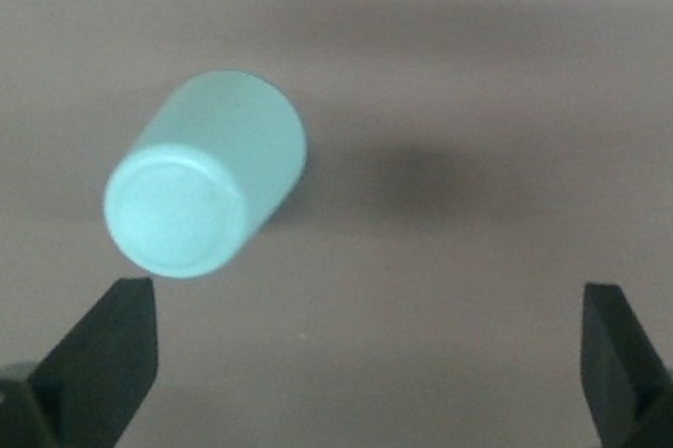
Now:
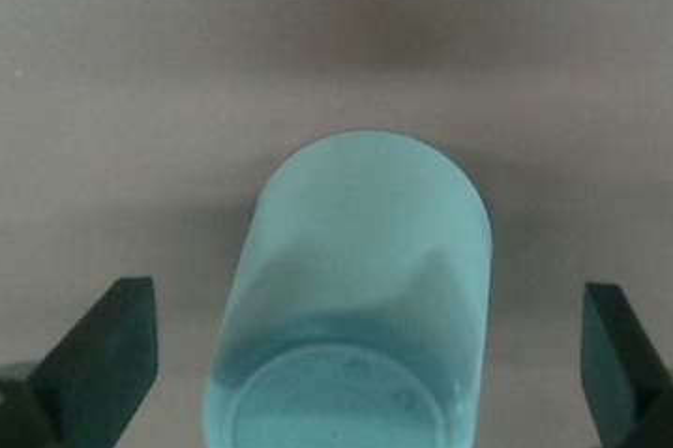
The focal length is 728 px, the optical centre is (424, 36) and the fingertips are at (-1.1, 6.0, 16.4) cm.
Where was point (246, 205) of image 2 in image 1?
[152, 108]
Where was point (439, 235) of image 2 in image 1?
[261, 133]
